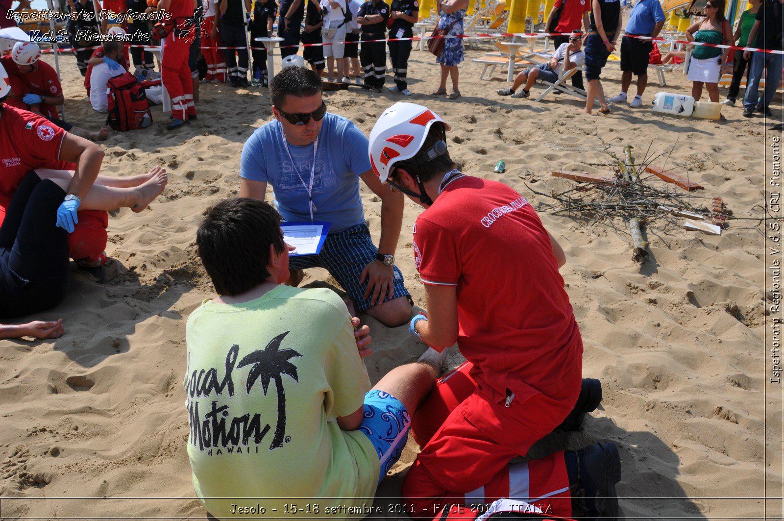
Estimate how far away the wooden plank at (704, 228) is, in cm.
441.4
